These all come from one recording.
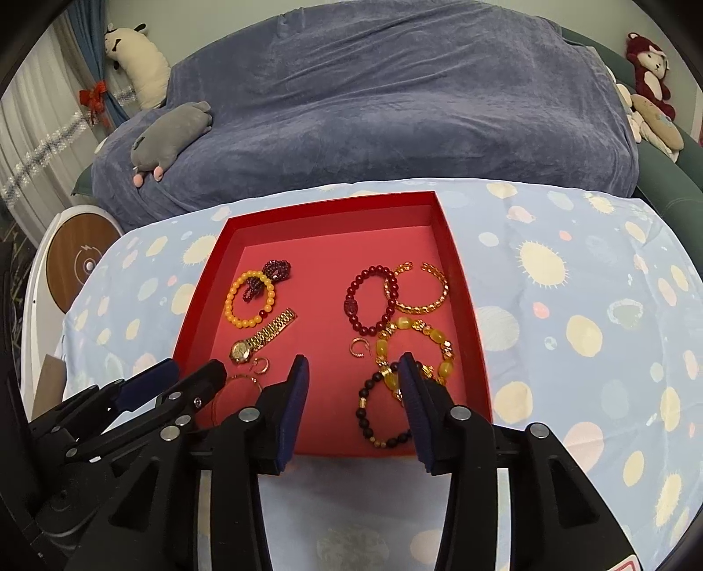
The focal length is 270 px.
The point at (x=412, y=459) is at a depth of 16.7 cm.
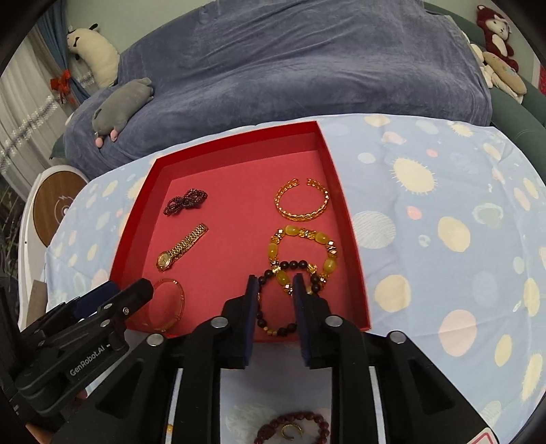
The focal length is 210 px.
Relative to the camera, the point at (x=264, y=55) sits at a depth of 76.9 cm.
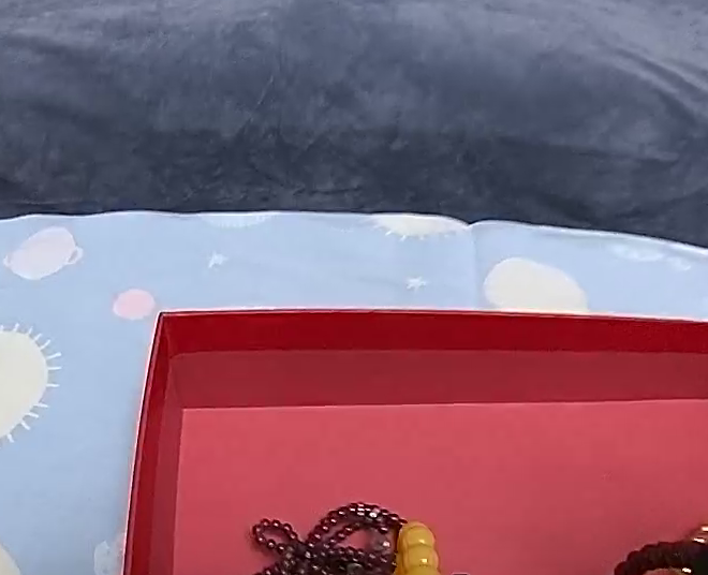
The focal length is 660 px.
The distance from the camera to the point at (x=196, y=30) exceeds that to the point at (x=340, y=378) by 44.0 cm.
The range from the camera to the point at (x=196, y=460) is 22.2 cm.
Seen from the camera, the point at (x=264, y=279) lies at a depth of 29.9 cm.
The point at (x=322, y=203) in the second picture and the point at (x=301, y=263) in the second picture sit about 7.2 cm from each other.
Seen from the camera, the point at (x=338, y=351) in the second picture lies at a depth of 6.5 cm.
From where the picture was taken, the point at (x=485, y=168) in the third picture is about 73.1 cm away.
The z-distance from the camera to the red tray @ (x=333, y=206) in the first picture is 28.3 cm.
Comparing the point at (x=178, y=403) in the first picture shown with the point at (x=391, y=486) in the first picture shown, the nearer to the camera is the point at (x=178, y=403) in the first picture shown.
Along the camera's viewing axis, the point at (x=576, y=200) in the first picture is 29.9 cm out.
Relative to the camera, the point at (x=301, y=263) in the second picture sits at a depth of 18.5 cm.
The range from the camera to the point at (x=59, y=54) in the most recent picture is 66.1 cm.
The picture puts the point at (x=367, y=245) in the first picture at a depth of 29.7 cm.
